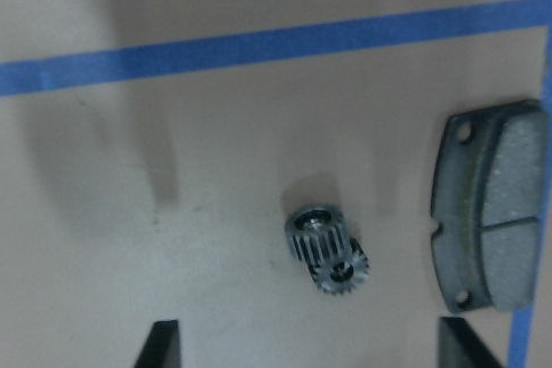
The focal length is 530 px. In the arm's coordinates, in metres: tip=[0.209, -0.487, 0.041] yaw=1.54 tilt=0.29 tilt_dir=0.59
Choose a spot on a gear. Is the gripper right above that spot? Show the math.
Gear: pixel (340, 276)
Going straight down, the gripper lands at: (280, 265)
Gap right in the picture ≈ 0.021 m
Gap up in the picture ≈ -0.003 m
Picture right, in the arm's axes = (cos(yaw), sin(yaw)) = (cos(1.54), sin(1.54)) = (0.031, 1.000)
Picture up, in the arm's axes = (-sin(yaw), cos(yaw)) = (-1.000, 0.031)
Move = gap right * picture right + gap up * picture up = 0.021 * (0.031, 1.000) + (-0.003) * (-1.000, 0.031) = (0.004, 0.021) m
New position = tip + move = (0.209, -0.487) + (0.004, 0.021) = (0.213, -0.466) m
Distance to move = sqrt(0.004^2 + 0.021^2) = 0.021 m
Lined up (within 0.02 m)? 0.021 >= 0.02, so no
